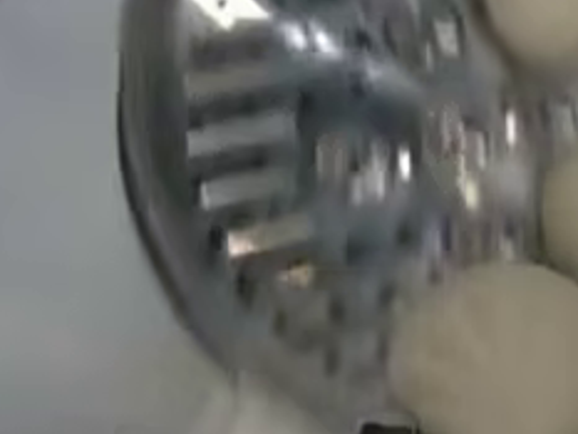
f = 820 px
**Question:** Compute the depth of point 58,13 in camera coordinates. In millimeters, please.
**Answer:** About 519 millimeters from the camera.

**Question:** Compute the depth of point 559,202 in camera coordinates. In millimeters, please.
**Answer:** About 385 millimeters from the camera.

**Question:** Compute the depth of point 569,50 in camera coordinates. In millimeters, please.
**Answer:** About 392 millimeters from the camera.

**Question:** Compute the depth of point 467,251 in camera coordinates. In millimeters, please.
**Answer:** About 415 millimeters from the camera.

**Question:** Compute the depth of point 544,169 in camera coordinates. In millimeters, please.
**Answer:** About 408 millimeters from the camera.

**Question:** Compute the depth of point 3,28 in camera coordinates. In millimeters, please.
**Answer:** About 513 millimeters from the camera.

